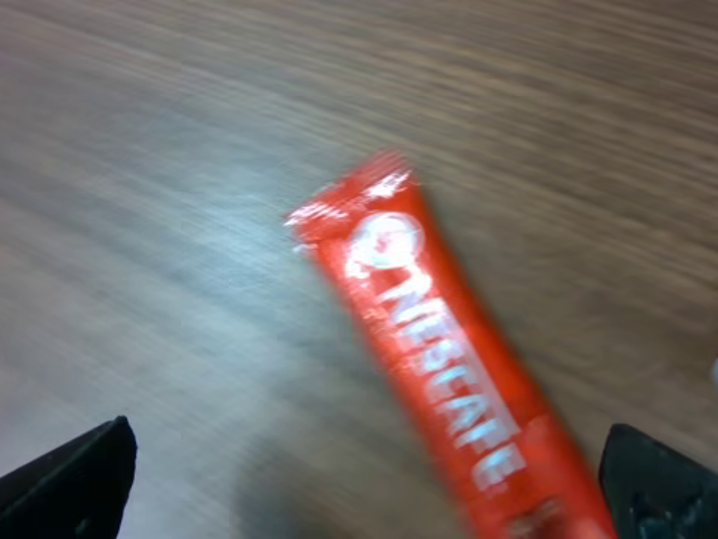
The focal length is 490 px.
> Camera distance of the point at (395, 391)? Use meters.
0.120m
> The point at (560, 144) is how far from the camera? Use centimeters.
12.8cm
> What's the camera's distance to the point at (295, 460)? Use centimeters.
12.1cm
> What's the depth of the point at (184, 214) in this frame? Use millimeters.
148mm
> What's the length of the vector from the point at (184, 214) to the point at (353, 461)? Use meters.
0.087m
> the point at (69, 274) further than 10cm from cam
Yep
